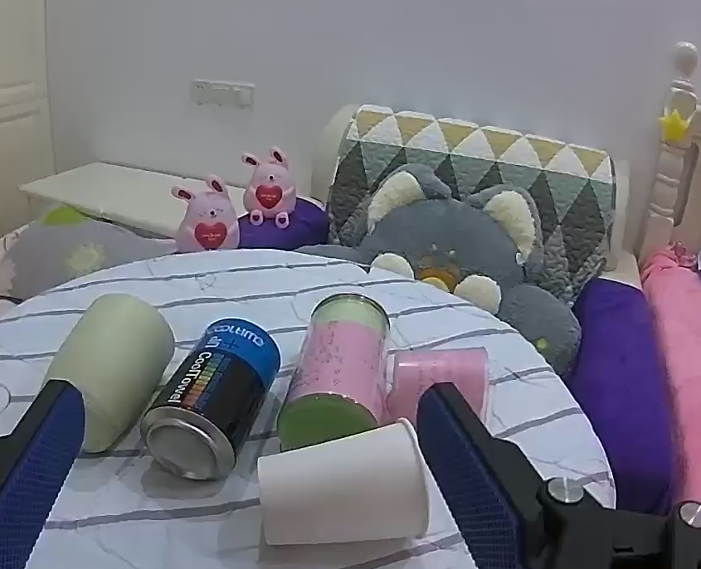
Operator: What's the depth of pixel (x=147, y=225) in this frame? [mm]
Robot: Approximately 1281 millimeters.
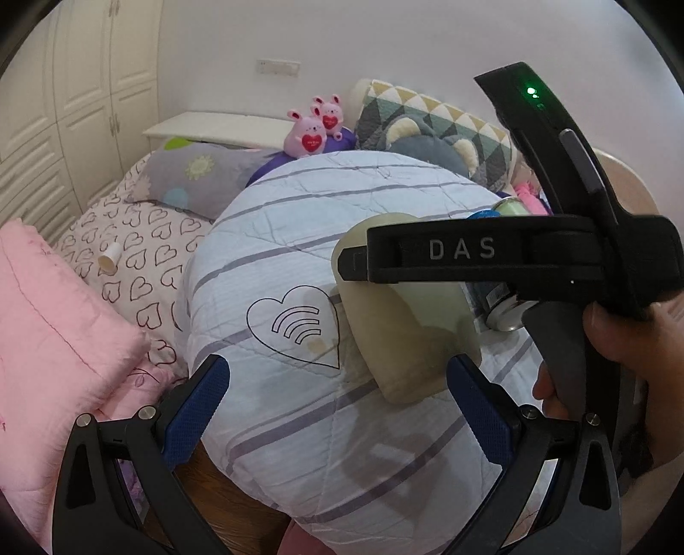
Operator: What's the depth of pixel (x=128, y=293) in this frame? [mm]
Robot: Approximately 583 millimeters.
